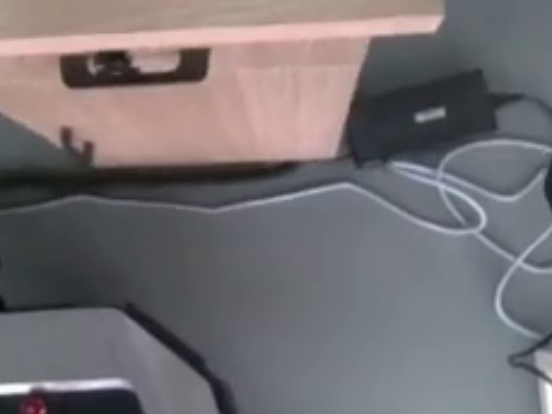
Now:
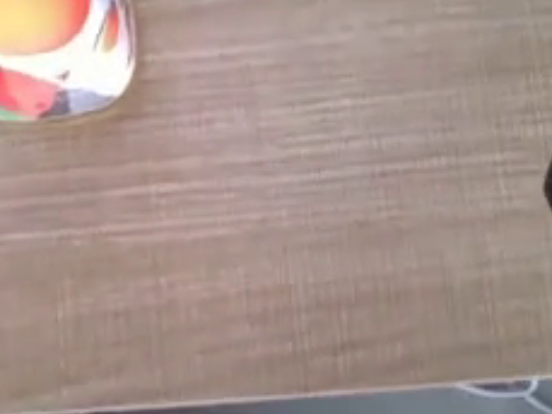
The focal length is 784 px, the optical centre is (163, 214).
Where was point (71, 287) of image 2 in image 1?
out of view
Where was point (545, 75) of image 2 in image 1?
out of view
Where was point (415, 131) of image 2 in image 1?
out of view
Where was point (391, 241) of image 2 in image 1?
out of view
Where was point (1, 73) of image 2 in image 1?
out of view
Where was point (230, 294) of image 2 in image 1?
out of view
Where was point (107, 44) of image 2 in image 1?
out of view
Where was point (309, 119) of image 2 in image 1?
out of view
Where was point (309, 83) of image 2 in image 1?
out of view
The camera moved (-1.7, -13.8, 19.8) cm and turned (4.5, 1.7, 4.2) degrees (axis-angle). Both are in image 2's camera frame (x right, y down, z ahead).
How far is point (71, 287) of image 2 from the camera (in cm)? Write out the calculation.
Same point in image 1: out of view, so can't triangulate
Depth ~ 28.0 cm
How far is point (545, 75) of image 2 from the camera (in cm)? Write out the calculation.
Same point in image 1: out of view, so can't triangulate
Depth ~ 26.9 cm
